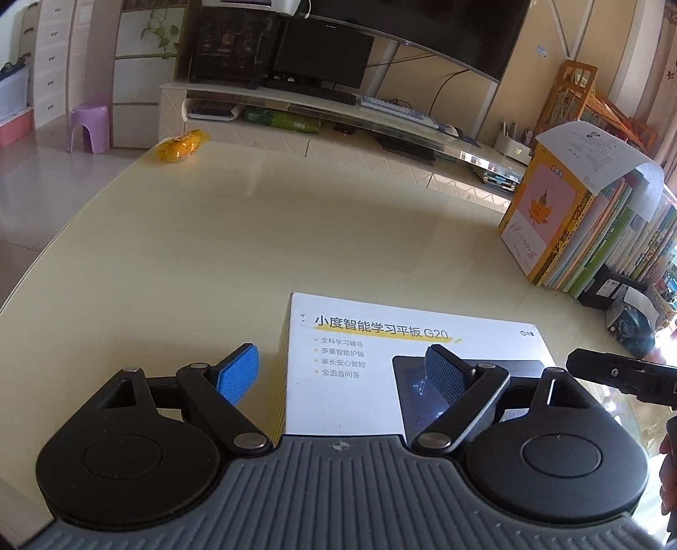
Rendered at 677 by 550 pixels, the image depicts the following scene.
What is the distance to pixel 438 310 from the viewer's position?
1.236 ft

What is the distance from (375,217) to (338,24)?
1.21m

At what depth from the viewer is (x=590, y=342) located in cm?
42.1

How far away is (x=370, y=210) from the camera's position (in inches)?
20.41

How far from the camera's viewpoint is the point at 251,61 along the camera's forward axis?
1.13 metres

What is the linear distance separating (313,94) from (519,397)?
1451 millimetres

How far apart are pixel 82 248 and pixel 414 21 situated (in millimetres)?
1542

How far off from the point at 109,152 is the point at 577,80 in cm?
254.6

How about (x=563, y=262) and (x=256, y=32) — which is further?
(x=256, y=32)

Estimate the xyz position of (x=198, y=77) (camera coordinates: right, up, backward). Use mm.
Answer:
(-661, 898, -1124)

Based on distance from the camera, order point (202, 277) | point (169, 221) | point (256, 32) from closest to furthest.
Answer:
point (202, 277), point (169, 221), point (256, 32)

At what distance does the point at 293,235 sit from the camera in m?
0.41

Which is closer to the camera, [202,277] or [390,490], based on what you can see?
[390,490]

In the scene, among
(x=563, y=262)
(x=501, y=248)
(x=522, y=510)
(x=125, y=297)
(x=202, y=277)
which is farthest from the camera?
(x=501, y=248)

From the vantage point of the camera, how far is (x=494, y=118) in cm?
148.5

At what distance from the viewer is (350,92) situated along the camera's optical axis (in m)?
1.42

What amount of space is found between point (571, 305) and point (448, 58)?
1319 millimetres

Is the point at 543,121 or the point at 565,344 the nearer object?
the point at 565,344

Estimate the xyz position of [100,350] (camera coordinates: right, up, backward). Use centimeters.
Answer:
(-21.8, -7.0, -21.5)

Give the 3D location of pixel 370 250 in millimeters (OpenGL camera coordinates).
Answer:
(38, 32, -435)

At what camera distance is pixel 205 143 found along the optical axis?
563 mm

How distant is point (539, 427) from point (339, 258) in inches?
13.86

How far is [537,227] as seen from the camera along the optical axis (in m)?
0.49
